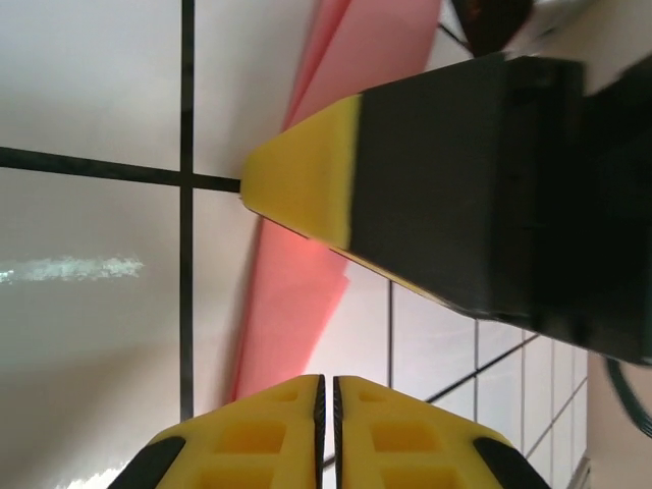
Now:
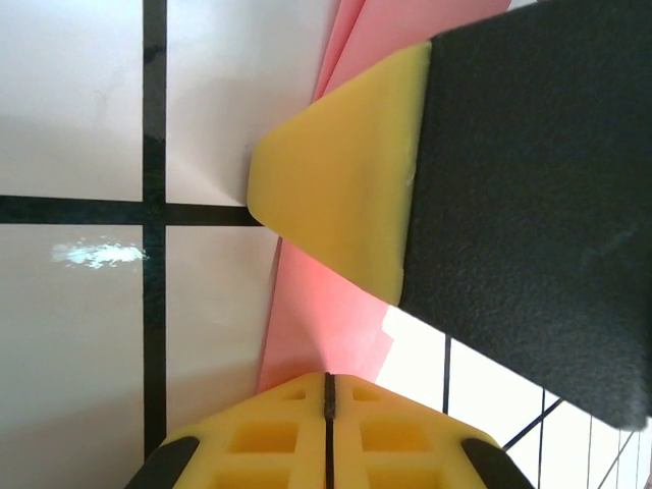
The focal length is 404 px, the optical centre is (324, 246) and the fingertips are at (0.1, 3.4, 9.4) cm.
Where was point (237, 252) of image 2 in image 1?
[239, 210]
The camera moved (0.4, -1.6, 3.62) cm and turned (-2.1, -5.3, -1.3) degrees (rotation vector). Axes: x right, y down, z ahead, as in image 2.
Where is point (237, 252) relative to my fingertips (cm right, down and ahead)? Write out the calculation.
In image 1: (239, 210)
Lens distortion: small
With the camera's turn undone = (239, 210) rotated by (2.1, 5.3, 1.3) degrees = (278, 194)
Parallax in y = 194 - 252 = -58 px
Pixels from centre = 194 - 246 = -52 px
Depth = (focal length * move down - pixels from centre * move ahead) / parallax = (404 * (-1.6) - (-52) * 3.62) / (-58) = (-646.4 - (-188.24)) / (-58) = -458.16 / (-58) = 7.9 cm
Right of the camera = (x - centre x) * depth / focal length = (237 - 324) * 7.9 / 404 = -1.7 cm
Down from the camera = (y - centre y) * depth / focal length = (252 - 246) * 7.9 / 404 = 0.1 cm
From the fingertips = (right, down, depth) - fingertips = (-1.7, 0.1, 7.9) - (0.1, 3.4, 9.4) = (-1.8, -3.3, -1.5) cm
Is that point where the fingertips would close? no
